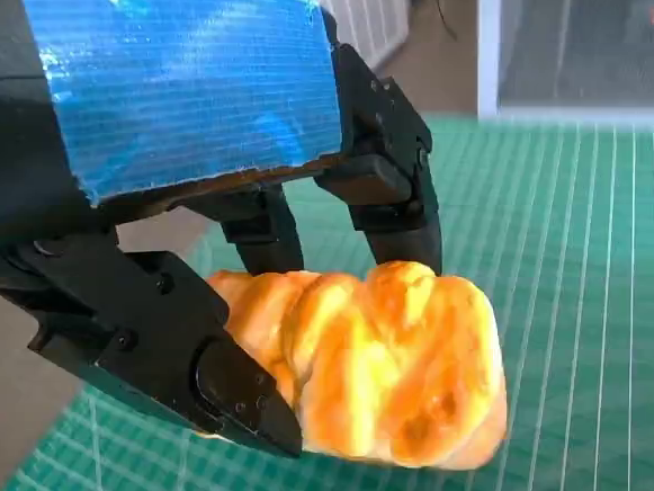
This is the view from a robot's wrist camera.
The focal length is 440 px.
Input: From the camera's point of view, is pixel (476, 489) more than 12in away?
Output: No.
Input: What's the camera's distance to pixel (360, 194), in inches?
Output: Around 4.8in.
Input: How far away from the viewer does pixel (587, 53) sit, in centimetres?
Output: Around 110.5cm.
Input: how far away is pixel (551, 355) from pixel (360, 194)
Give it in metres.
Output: Around 0.117m.
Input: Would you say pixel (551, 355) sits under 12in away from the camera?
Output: Yes.
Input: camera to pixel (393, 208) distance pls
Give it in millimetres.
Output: Around 132mm.
